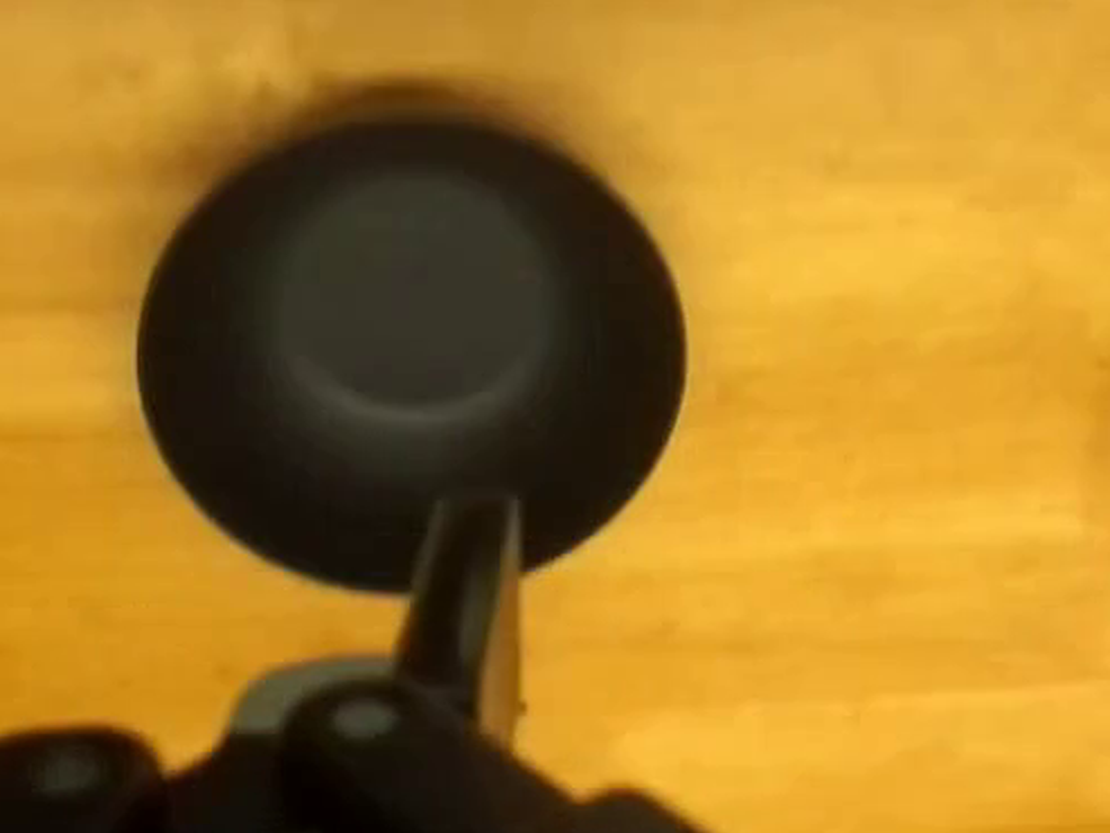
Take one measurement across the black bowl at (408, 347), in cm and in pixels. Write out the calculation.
Physical size ≈ 17.4 cm
Edge pixels: (142, 402), (677, 299)
Apparent size = √((677 − 142)² + (402 − 299)²) = 545 px
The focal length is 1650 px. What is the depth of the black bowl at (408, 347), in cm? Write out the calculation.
Depth = focal length × physical size / apparent size = 1650 × 17.4 / 545 = 52.7 cm
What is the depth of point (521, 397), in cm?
58.9
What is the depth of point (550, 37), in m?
0.551
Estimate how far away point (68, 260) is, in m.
0.560
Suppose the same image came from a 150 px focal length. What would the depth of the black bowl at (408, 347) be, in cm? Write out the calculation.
Depth = focal length × physical size / apparent size = 150 × 17.4 / 545 = 4.8 cm
